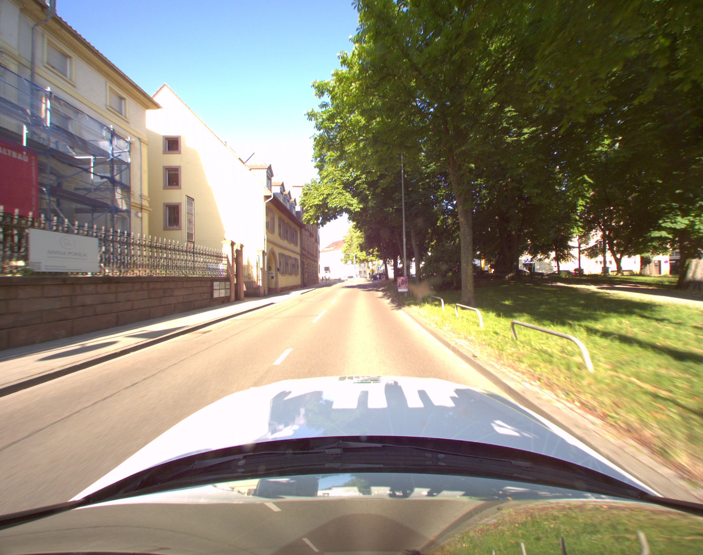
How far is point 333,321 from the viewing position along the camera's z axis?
8.50 metres

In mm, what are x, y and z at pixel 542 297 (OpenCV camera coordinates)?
(7135, 833, 10098)

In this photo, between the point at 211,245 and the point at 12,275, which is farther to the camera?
the point at 211,245

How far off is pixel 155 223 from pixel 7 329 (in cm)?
1765

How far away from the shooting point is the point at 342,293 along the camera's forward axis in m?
21.2

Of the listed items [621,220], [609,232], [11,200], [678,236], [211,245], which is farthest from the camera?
[621,220]

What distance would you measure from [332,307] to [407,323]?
4.64 metres

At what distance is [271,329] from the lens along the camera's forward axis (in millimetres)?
7478

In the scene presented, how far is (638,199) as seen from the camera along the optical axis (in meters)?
20.8

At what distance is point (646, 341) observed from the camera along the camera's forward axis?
178 inches

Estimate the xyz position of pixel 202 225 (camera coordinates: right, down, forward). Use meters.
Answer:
(-11.82, -3.83, 20.24)

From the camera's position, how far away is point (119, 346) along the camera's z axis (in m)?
5.85

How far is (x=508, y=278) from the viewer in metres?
21.0

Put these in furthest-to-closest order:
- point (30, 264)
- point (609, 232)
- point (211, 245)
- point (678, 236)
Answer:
point (609, 232) → point (211, 245) → point (678, 236) → point (30, 264)

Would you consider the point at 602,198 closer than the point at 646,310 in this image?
No

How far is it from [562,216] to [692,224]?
22.0 meters

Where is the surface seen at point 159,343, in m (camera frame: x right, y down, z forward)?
(-4.97, 1.67, 6.63)

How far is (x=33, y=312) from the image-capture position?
5.89m

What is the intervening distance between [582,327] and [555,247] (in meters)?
39.8

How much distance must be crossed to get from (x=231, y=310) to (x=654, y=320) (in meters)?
13.6

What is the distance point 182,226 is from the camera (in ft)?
66.3

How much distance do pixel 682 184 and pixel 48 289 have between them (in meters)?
20.4

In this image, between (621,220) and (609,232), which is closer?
(609,232)
